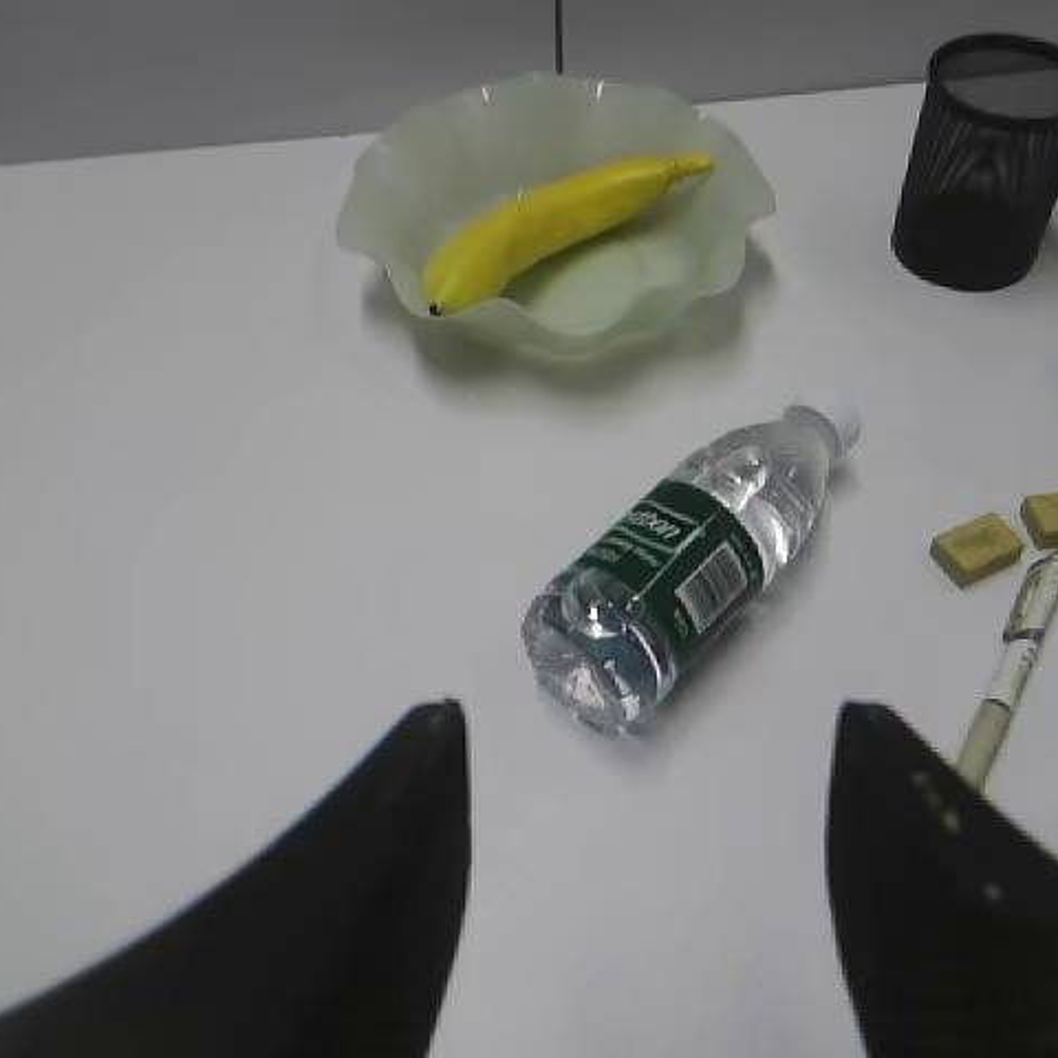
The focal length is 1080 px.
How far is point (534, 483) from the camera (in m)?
0.49
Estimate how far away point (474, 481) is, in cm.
48.7
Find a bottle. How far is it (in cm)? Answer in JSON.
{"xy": [649, 596], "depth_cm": 37.7}
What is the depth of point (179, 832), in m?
0.38
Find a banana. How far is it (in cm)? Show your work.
Location: (501, 243)
Edges: (544, 186), (576, 242)
Span in pixels = sqrt((576 - 544)^2 + (242 - 186)^2) = 64 px
Physical span: about 3.2 cm
Depth = focal length * physical span / span in pixels = 1080 * 3.2 / 64 = 54.0 cm
